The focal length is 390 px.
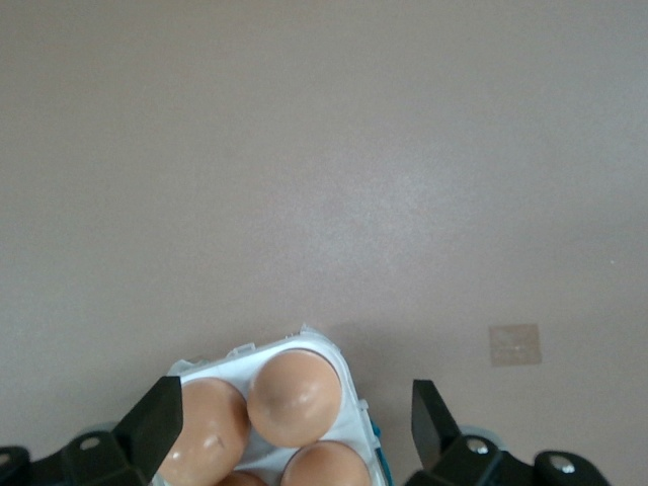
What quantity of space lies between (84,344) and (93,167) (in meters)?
0.105

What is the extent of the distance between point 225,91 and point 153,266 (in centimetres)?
11.6

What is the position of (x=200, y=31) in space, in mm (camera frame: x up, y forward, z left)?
(136, 249, 80)

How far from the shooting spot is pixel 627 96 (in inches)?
9.75

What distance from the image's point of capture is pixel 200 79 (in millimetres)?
245

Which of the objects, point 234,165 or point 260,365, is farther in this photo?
point 234,165

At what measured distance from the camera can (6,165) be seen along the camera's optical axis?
9.28 inches

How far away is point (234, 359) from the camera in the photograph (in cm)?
19.4

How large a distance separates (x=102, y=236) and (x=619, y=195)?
31.4 cm

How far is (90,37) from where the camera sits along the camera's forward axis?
0.811 feet

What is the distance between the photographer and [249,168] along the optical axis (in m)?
0.238

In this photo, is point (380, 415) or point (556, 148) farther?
point (556, 148)

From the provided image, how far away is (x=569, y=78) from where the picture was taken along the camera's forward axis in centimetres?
24.9

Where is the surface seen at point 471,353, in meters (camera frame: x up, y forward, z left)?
(-0.063, 0.226, -0.084)

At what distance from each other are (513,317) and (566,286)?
0.038 m

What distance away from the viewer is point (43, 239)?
230 millimetres

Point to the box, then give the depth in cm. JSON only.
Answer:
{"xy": [344, 381], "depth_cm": 19.7}

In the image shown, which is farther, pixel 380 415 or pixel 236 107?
pixel 236 107
